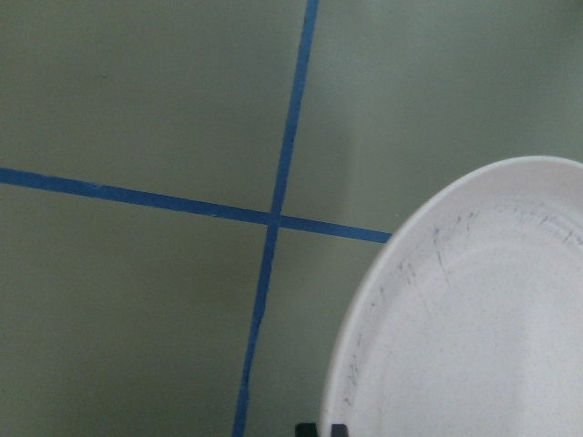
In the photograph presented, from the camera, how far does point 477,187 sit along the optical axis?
18.7cm

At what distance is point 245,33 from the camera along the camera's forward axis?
32.9cm

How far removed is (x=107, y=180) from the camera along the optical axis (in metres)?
0.299

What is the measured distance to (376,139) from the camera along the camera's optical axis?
37.7cm

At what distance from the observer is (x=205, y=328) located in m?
0.328

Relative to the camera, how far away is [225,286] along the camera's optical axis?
1.091 ft

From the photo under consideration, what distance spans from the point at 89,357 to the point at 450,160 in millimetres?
351

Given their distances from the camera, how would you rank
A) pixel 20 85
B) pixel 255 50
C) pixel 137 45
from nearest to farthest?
pixel 20 85
pixel 137 45
pixel 255 50

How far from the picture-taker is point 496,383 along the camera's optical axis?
0.663 feet

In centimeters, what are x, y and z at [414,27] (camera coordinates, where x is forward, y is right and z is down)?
(38.4, 11.2, -17.6)

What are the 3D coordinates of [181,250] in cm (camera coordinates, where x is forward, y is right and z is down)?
(31.9, -8.3, 2.2)

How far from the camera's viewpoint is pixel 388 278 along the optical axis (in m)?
0.177

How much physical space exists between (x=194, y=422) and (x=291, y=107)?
0.854 ft

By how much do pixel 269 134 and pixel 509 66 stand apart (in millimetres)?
269

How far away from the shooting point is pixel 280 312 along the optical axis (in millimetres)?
350

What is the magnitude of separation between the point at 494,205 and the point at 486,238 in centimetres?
1.7

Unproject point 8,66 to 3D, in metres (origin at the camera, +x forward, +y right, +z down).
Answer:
(0.275, -0.185, -0.101)

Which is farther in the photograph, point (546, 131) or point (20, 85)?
point (546, 131)

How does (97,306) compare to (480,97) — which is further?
(480,97)

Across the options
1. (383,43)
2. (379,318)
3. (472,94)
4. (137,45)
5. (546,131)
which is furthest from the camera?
(546,131)

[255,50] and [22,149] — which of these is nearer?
[22,149]

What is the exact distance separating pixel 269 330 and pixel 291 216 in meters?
0.096

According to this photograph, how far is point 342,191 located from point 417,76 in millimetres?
131
